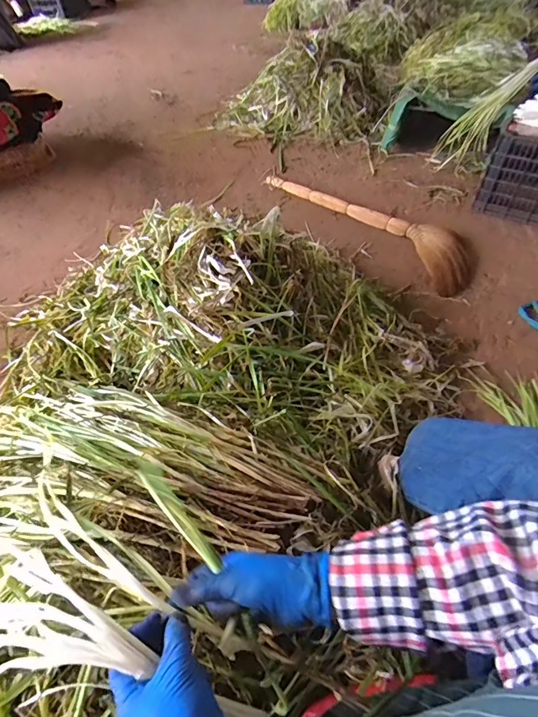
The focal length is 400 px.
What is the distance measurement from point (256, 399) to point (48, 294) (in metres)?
0.826

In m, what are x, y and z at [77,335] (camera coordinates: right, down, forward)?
(-0.474, -0.056, 0.976)

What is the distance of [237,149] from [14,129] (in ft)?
3.010

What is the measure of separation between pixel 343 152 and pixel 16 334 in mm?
1533

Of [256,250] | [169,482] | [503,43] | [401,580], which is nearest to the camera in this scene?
[401,580]

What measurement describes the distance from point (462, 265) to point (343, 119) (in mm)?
1053

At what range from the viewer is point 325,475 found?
0.668m

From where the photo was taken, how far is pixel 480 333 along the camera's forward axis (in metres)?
1.105

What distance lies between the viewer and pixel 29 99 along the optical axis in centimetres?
158.9

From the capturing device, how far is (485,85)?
61.76 inches

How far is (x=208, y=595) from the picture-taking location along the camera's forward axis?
0.350 m

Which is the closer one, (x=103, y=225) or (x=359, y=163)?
(x=103, y=225)

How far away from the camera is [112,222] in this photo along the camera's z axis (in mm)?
1474

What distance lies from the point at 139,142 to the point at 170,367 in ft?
4.952

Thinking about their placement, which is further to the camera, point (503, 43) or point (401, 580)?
point (503, 43)

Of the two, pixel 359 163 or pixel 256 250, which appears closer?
pixel 256 250

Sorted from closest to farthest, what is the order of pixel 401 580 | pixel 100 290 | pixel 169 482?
pixel 401 580
pixel 169 482
pixel 100 290

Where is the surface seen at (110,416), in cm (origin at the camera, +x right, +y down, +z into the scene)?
(-26.9, 9.9, 67.1)

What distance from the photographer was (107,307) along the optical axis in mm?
982

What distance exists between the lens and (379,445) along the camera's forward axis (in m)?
0.795

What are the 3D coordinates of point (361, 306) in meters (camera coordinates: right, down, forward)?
(0.230, -0.130, 0.983)

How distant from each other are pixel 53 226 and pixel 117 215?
0.759 ft

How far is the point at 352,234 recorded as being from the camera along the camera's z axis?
1.440 meters
